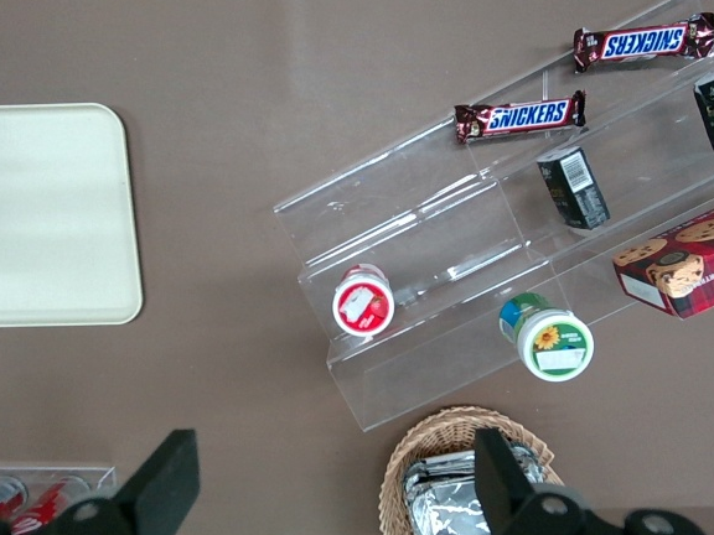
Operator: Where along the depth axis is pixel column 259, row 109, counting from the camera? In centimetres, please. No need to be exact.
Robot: 55 centimetres
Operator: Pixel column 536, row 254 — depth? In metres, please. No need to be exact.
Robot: 0.56 metres
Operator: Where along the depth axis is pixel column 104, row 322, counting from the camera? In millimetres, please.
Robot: 602 millimetres
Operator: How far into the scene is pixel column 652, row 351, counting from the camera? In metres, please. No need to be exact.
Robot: 0.58 metres
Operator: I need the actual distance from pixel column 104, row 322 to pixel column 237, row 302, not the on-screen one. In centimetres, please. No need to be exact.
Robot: 16 centimetres
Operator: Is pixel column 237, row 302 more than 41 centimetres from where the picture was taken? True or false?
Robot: True
